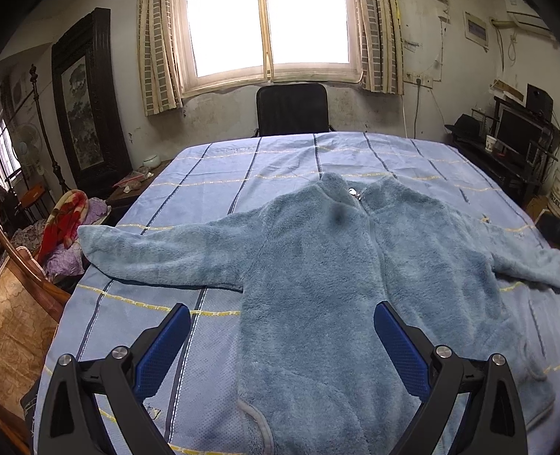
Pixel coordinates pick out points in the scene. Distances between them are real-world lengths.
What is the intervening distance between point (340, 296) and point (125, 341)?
0.257 metres

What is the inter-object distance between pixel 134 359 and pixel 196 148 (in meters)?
0.723

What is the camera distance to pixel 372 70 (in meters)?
0.961

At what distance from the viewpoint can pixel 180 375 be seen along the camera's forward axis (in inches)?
6.87

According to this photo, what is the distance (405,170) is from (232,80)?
1.234 m

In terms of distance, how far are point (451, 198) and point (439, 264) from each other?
0.232 meters

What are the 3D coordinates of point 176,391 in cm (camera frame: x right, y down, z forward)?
(-10.2, 15.7, 16.0)

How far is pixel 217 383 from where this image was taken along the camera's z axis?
169 millimetres

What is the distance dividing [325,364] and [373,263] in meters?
0.131

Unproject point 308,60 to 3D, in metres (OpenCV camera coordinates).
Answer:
(0.171, -1.045, 1.127)

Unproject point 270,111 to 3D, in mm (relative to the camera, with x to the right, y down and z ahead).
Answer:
(-59, -714, 1263)

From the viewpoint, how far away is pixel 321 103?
4.039ft

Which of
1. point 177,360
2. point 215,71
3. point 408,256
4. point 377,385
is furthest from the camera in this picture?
point 215,71

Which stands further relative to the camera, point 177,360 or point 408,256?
point 408,256

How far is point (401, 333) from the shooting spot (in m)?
0.076

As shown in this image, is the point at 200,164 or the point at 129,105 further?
the point at 129,105

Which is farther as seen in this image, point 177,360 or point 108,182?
point 108,182

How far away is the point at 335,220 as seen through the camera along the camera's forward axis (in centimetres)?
31.6

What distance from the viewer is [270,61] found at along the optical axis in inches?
42.88

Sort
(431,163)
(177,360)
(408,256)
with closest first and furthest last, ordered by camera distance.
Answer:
1. (177,360)
2. (408,256)
3. (431,163)

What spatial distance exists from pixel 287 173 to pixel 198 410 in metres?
0.447

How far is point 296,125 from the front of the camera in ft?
4.272

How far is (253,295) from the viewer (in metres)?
0.230
